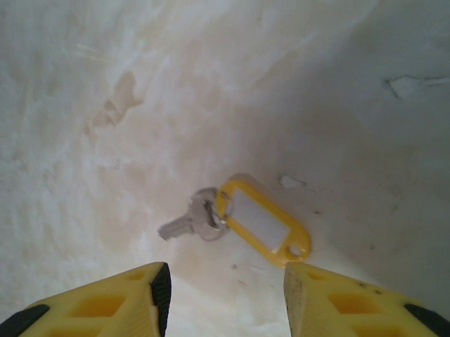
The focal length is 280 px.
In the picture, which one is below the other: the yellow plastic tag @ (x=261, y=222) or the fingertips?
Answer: In the picture, the fingertips are below the yellow plastic tag @ (x=261, y=222).
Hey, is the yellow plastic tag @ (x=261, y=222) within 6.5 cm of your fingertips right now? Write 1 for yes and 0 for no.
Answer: 1
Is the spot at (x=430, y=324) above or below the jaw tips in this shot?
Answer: In the shot, the spot at (x=430, y=324) is below the jaw tips.
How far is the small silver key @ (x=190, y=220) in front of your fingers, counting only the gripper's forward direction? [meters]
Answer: The small silver key @ (x=190, y=220) is 0.054 m ahead.
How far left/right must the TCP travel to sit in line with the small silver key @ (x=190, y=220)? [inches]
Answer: About 0.8 in left.
